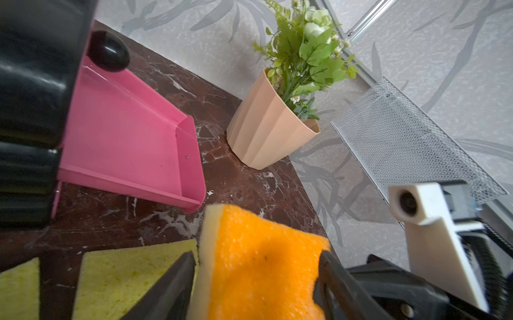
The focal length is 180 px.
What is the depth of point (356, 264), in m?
0.574
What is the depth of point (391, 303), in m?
0.134
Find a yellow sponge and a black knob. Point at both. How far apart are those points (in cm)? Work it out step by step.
Yellow sponge: at (120, 274), depth ≈ 18.7 cm
Black knob: at (107, 52), depth ≈ 14.9 cm
Difference in the image plane ≈ 19.6 cm
Depth difference = 18.7 - 14.9 = 3.8 cm
Total distance = sqrt(difference in the image plane^2 + depth difference^2) = sqrt(19.6^2 + 3.8^2) = 20.0 cm
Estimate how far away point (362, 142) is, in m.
0.615
